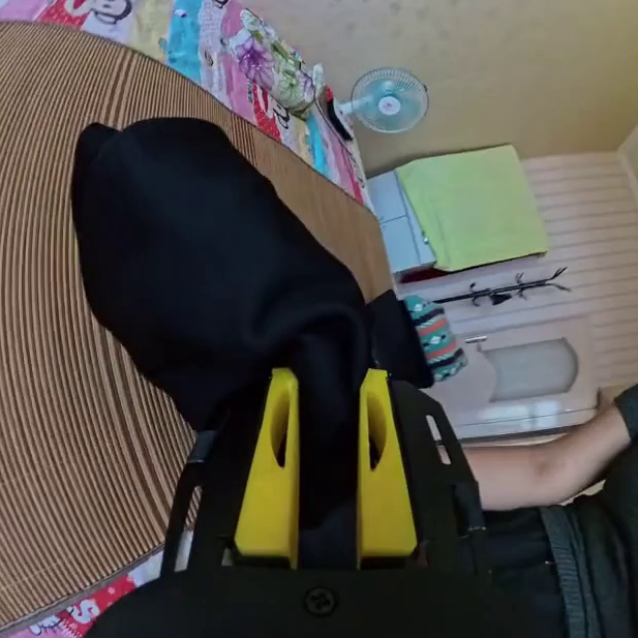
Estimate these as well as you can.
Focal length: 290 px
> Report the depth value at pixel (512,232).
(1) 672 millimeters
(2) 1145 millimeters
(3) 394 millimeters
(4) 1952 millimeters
(4)
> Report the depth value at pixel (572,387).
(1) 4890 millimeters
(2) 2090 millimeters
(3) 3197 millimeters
(2)
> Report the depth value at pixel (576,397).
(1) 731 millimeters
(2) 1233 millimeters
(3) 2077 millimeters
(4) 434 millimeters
(3)
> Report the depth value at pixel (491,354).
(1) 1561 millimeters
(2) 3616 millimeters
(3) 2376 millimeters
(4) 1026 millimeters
(3)
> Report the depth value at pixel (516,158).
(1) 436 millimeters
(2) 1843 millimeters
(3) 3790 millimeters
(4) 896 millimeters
(2)
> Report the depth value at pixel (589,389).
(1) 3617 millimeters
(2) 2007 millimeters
(2)
